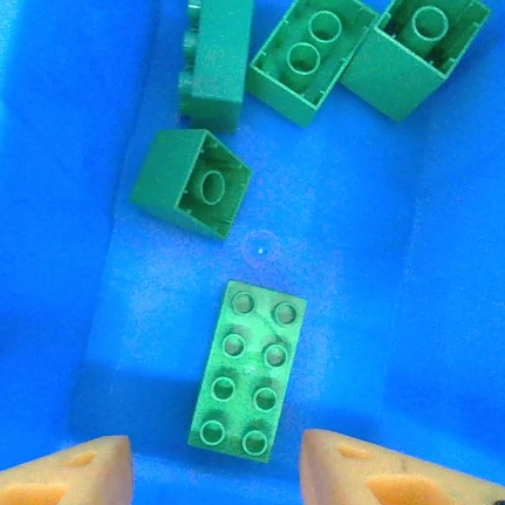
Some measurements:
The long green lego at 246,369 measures 1.2 inches across.
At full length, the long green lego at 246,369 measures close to 2.5 inches.
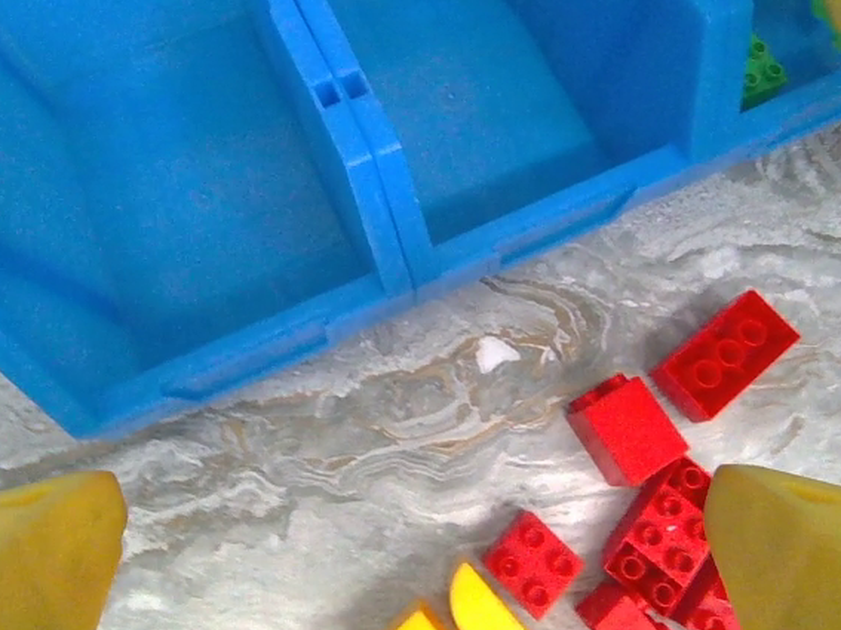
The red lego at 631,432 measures 1.5 inches across.
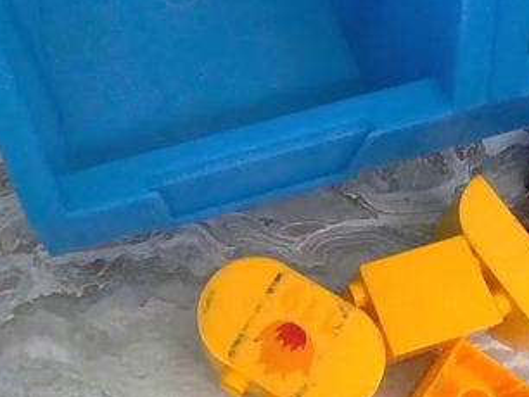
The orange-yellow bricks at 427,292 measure 1.6 inches across.
